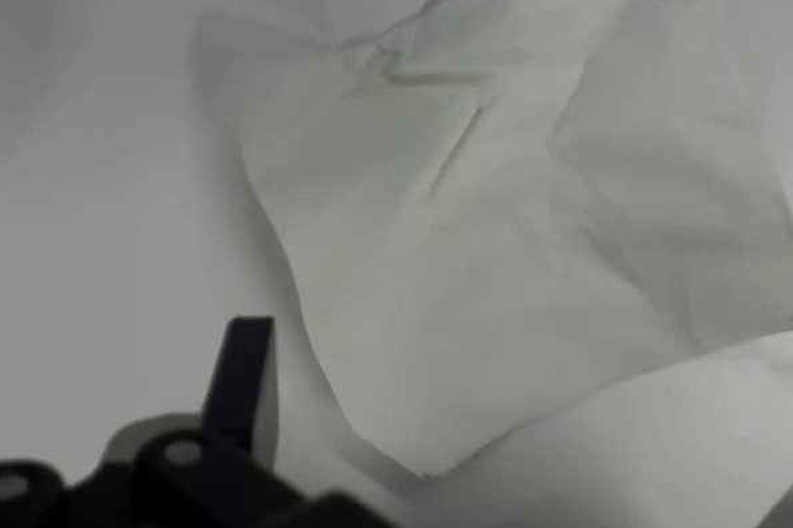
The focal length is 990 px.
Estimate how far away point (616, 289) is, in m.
0.251
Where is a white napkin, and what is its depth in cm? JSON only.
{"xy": [510, 168], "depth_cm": 24.1}
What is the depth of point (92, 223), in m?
0.245
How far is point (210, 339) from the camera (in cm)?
25.4
